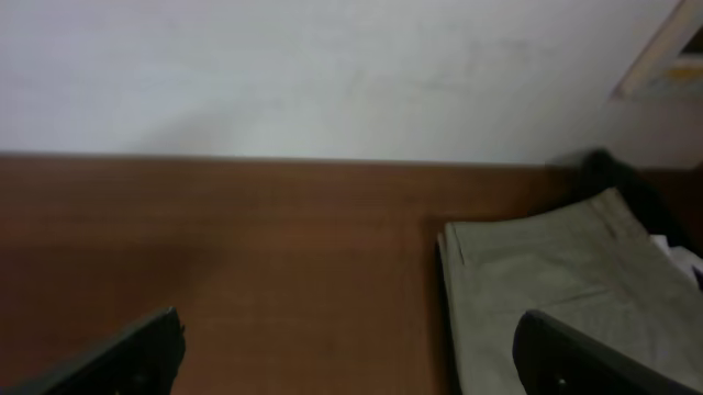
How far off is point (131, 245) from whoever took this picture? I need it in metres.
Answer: Roughly 0.439 m.
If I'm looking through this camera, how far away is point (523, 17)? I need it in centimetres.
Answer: 36.3 cm or so.
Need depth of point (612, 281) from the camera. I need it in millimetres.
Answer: 370 mm from the camera.
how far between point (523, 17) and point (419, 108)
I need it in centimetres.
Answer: I get 14.7 cm.
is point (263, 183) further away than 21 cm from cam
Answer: Yes.
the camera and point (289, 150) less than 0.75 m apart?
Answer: Yes.
